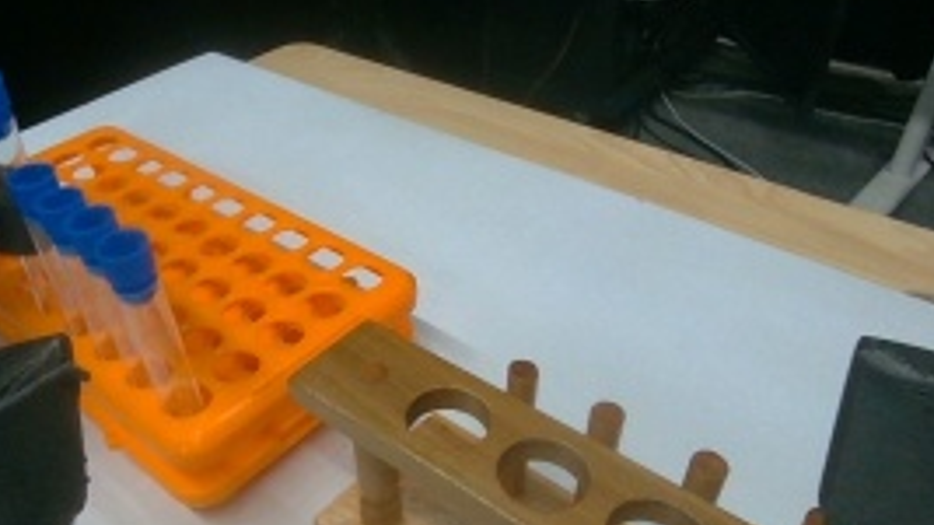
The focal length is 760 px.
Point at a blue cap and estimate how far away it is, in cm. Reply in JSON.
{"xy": [124, 250], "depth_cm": 22.7}
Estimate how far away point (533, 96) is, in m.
1.625
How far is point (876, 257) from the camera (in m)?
0.408
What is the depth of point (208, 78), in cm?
61.0
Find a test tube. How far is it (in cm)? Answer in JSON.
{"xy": [145, 330], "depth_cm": 23.9}
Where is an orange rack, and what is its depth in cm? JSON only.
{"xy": [274, 285], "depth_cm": 32.2}
